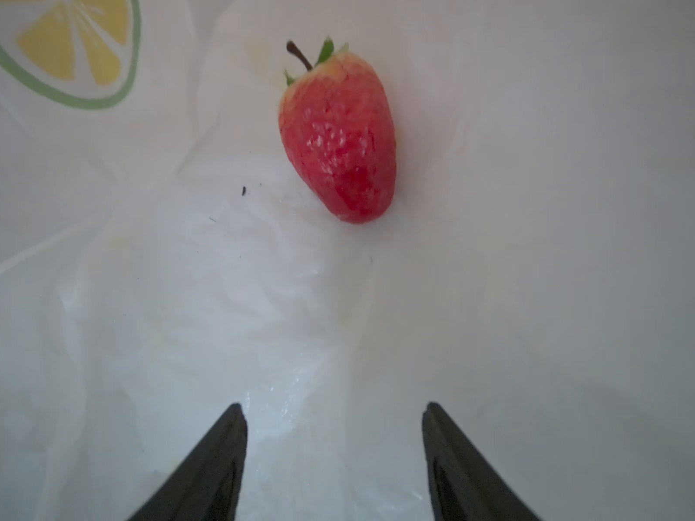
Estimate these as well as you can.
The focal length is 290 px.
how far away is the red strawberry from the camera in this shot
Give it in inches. 5.0
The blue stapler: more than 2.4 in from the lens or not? not visible
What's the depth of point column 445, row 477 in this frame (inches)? 3.1
